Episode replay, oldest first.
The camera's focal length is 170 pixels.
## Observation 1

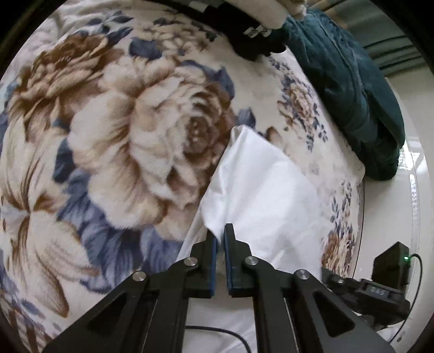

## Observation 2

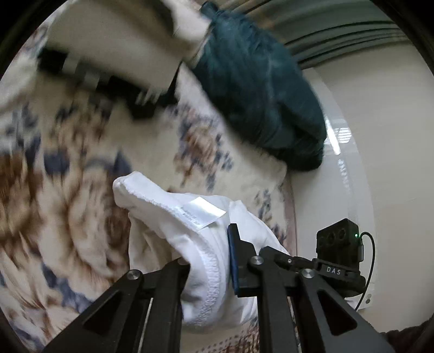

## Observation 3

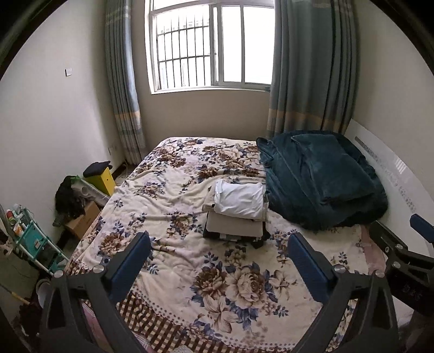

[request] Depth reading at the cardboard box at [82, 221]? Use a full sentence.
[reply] Along the camera's viewing axis, the cardboard box at [82, 221] is 113.7 cm out.
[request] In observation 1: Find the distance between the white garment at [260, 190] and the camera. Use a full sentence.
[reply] Seen from the camera, the white garment at [260, 190] lies at a depth of 15.8 cm.
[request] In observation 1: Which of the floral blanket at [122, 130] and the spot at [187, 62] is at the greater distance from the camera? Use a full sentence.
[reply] Checking the floral blanket at [122, 130] against the spot at [187, 62], the farther from the camera turns out to be the spot at [187, 62].
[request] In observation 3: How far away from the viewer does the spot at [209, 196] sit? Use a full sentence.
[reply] In camera coordinates, the spot at [209, 196] has a depth of 75.2 cm.
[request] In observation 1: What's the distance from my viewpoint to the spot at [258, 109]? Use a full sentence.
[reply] The picture puts the spot at [258, 109] at a depth of 22.7 cm.
